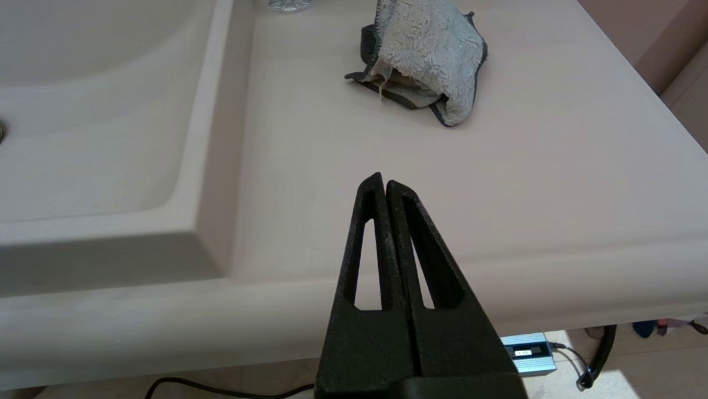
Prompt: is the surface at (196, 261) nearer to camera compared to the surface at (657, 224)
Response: Yes.

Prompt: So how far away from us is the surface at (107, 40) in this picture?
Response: 40.5 centimetres.

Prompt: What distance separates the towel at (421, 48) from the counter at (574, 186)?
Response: 15.4 centimetres.

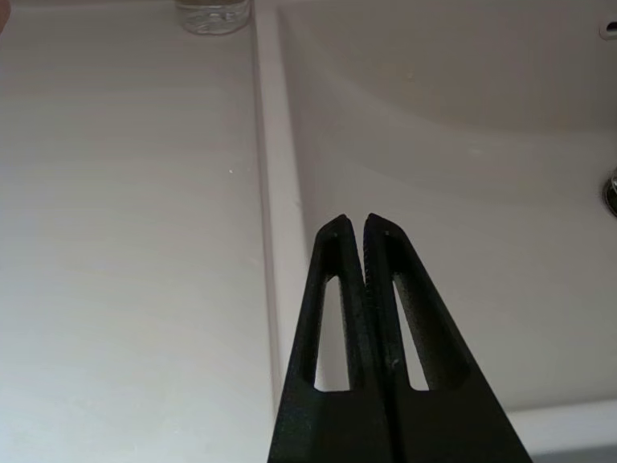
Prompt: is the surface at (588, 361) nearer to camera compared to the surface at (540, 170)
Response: Yes.

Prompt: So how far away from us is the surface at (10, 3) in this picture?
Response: 52.2 centimetres.

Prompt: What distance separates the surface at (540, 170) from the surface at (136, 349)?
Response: 33.6 centimetres.

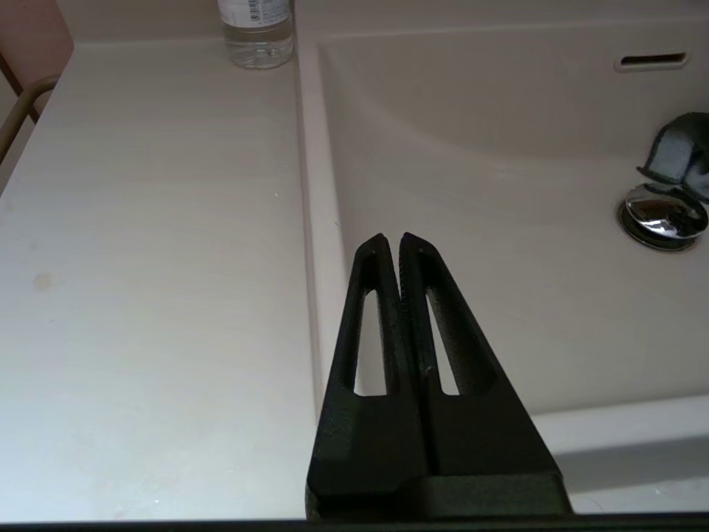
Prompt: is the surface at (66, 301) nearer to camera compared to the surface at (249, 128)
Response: Yes.

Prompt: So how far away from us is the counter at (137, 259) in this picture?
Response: 34.0 centimetres.

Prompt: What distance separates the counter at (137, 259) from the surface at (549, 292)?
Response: 29.9 centimetres.

